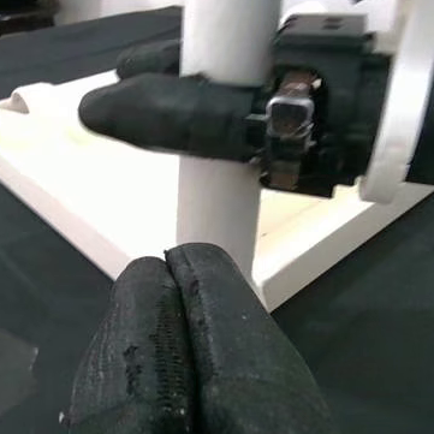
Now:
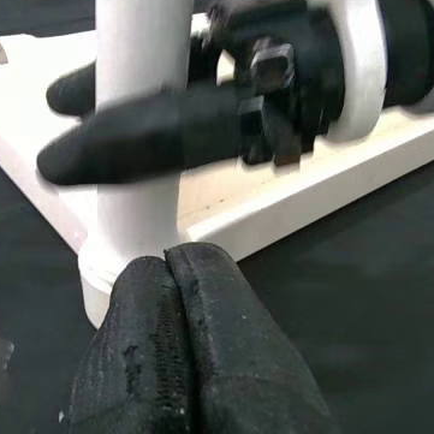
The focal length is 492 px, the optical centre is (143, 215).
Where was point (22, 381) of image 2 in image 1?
[45, 380]
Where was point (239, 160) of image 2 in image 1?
moved
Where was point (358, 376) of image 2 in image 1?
[347, 373]
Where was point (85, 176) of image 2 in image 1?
moved
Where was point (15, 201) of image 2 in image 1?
[37, 224]
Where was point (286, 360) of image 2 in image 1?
on the gripper
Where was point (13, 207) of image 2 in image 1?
[36, 229]
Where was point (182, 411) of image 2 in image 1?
on the gripper
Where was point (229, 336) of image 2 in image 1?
on the gripper
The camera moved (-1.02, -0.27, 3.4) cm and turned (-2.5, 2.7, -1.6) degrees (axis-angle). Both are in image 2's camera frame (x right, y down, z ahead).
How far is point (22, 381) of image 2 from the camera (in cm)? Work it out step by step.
In image 1: (45, 380)
Lens distortion: small
Without the rotation = (45, 380) rotated by (2.5, -2.7, 1.6) degrees = (18, 355)
Parallax in y = 355 − 381 = -26 px
Pixels from centre = 355 − 215 = 140 px
Depth = (focal length × move down − pixels from centre × move ahead) / parallax = (492 × (-0.27) − 140 × 3.4) / (-26) = (-132.84 − 476) / (-26) = -608.84 / (-26) = 23.4 cm
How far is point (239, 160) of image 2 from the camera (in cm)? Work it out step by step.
In image 1: it moved, so can't triangulate
Estimated depth ≈ 16.9 cm
